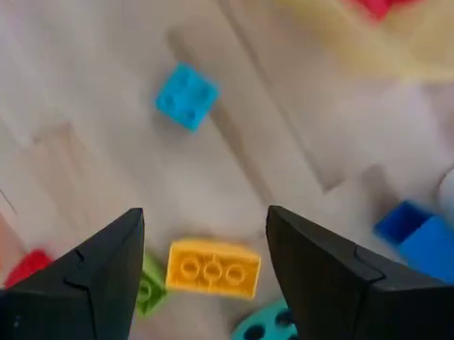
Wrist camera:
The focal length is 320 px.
Would cropping away the right half of this picture keep the green block at (152, 289) in view?
A) yes
B) no
Answer:
A
Using the usual image convention with the origin at the top-left corner, which has a smaller row index: the blue block at (188, 94) or the yellow block at (214, 268)?
A) the blue block
B) the yellow block
Answer:
A
